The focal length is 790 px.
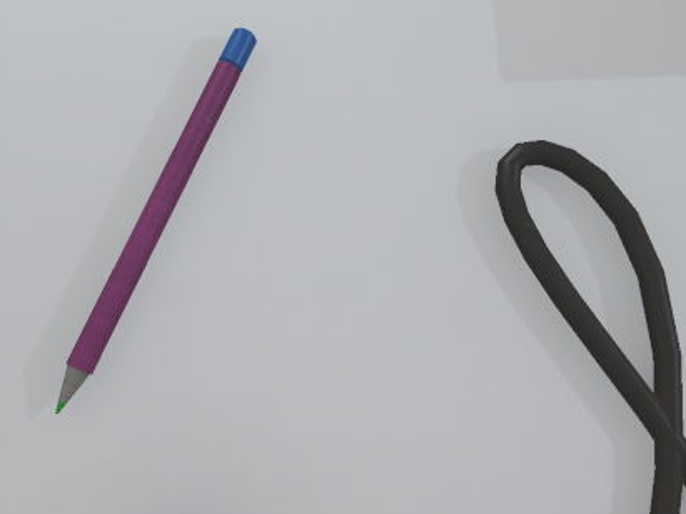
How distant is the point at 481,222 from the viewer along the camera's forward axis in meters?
0.213

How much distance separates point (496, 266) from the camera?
0.211 meters

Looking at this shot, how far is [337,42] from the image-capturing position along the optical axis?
22.3 cm

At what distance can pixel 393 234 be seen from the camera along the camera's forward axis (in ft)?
0.695

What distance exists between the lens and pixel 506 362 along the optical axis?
0.674 ft

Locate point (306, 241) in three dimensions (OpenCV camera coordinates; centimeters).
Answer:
(-1.0, -0.4, 21.1)

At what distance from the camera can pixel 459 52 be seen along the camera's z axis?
0.732 feet

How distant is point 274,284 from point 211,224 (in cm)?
2.4

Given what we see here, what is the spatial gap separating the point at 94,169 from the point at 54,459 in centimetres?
7.7

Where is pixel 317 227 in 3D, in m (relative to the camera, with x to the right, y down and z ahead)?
(-0.007, -0.008, 0.212)

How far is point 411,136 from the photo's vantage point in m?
0.218

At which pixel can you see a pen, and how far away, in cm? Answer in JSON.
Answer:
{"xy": [156, 214], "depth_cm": 20.4}

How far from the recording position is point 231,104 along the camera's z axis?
0.717ft
